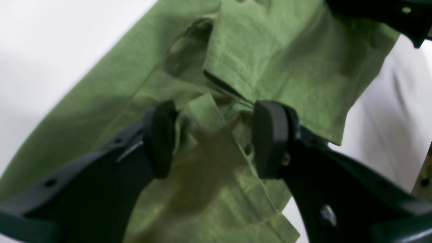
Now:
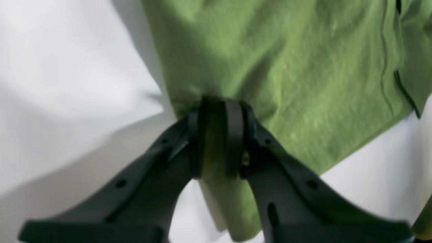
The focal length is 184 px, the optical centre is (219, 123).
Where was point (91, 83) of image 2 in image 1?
out of view
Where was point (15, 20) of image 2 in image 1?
out of view
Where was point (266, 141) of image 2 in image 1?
on the gripper
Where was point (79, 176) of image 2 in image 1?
out of view
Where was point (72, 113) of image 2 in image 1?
out of view
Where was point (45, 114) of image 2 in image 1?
out of view
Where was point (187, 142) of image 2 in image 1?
on the gripper
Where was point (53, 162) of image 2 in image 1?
out of view
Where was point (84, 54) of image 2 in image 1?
out of view
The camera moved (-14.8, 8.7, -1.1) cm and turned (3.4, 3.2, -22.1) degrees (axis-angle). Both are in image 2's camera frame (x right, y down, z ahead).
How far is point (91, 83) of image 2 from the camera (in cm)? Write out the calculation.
Same point in image 1: out of view, so can't triangulate
Depth by eye ≈ 10.0 cm
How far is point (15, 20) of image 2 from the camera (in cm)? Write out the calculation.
Same point in image 1: out of view, so can't triangulate
Depth by eye ≈ 8.8 cm
